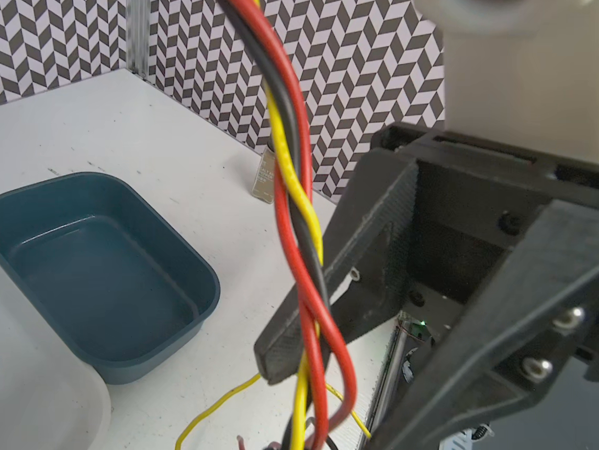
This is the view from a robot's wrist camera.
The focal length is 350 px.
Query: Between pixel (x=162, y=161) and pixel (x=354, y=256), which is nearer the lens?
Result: pixel (x=354, y=256)
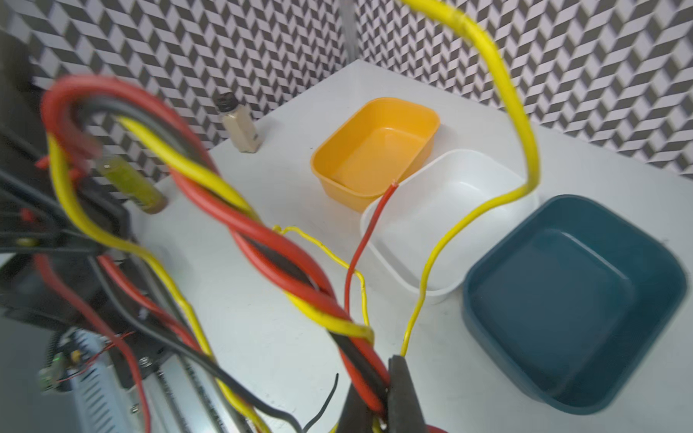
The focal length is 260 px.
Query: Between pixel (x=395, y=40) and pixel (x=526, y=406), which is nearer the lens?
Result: pixel (x=526, y=406)
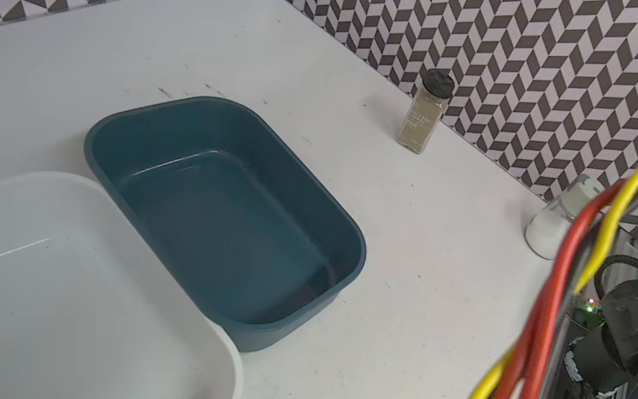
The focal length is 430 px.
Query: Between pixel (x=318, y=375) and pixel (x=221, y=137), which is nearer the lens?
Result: pixel (x=318, y=375)
